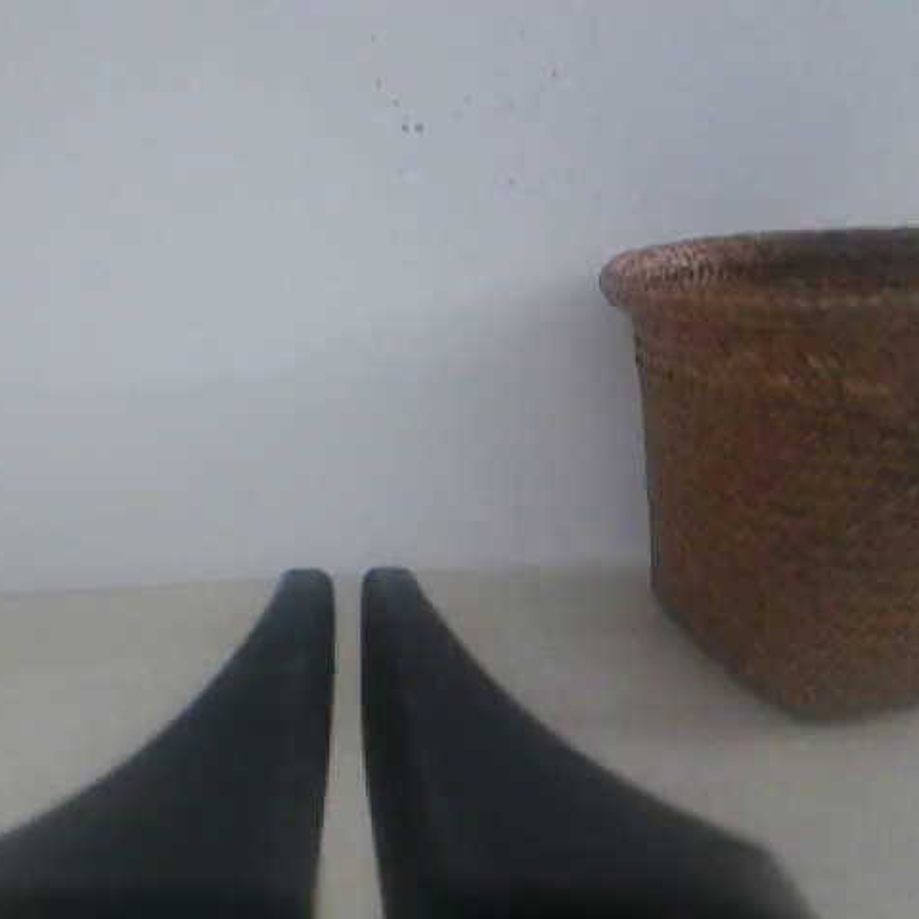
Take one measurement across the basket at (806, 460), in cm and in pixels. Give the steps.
Real size: about 30.3 cm
Edge pixels: (784, 232), (784, 707)
Size in the image = 707 - 232 = 475 px
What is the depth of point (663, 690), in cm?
54.1
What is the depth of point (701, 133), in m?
0.600
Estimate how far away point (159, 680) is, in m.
0.581
